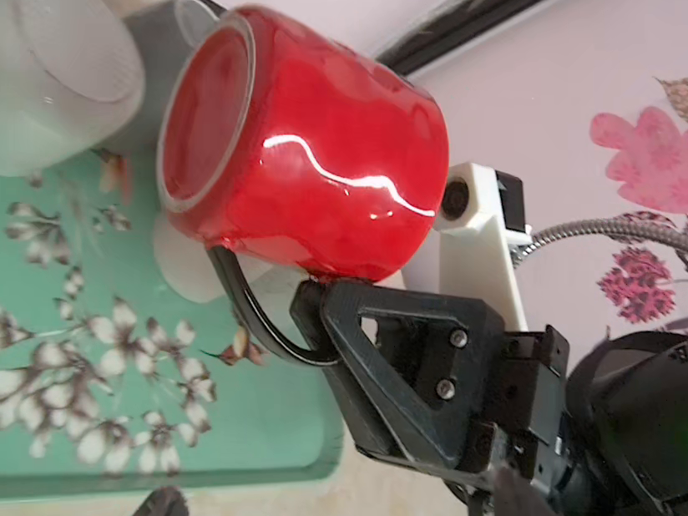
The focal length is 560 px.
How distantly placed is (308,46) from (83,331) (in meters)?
0.249

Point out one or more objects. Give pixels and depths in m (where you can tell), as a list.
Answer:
- white mug (29, 87): 0.270 m
- black handle (255, 331)

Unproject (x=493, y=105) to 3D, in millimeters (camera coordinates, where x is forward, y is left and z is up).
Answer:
(821, -222, 214)

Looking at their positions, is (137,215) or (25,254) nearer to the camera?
(25,254)

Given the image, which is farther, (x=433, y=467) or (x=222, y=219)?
(x=433, y=467)

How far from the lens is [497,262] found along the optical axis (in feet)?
0.943

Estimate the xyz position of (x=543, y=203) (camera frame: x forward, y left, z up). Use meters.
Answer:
(0.780, -0.276, 0.074)

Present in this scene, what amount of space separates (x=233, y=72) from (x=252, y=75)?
0.57 inches

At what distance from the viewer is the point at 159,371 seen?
394mm

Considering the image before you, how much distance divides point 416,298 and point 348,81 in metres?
0.094

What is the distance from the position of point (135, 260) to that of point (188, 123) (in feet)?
0.704

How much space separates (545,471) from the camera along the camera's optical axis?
236mm

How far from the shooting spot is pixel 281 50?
17.8cm

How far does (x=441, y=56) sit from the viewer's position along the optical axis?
0.849m

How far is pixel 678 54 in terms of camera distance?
69.3 centimetres

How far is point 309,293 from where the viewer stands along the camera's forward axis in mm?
227

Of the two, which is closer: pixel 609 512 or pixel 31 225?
pixel 609 512

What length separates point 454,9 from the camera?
83.1 cm
